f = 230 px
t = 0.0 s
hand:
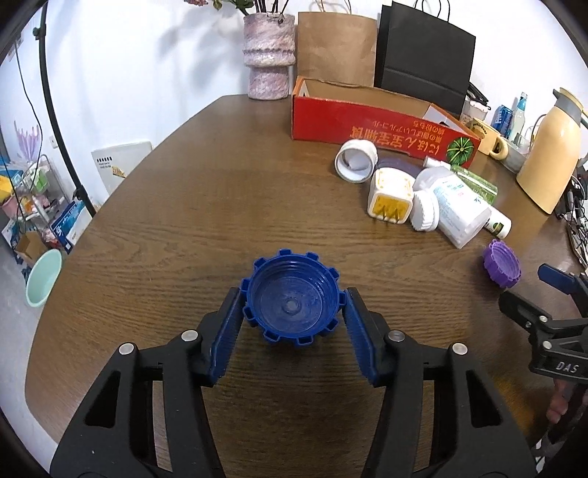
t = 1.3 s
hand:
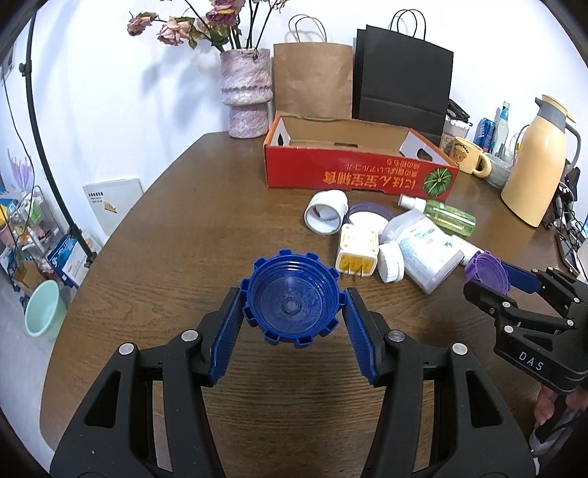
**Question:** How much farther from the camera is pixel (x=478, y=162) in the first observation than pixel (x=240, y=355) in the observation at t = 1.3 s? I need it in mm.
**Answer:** 203 millimetres

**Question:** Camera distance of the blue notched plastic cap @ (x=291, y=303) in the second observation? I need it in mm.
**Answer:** 118 millimetres

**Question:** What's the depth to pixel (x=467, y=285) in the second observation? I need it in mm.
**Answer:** 142 millimetres

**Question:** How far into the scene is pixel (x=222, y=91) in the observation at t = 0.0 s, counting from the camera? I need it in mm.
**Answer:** 573 millimetres

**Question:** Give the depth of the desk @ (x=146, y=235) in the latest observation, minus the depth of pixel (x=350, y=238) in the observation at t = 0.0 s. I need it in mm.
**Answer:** 71 millimetres

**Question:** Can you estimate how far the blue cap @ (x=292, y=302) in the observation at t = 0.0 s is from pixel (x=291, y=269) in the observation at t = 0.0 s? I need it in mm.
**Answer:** 18 millimetres

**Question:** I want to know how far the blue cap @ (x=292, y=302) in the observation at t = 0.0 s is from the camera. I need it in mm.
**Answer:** 116 millimetres

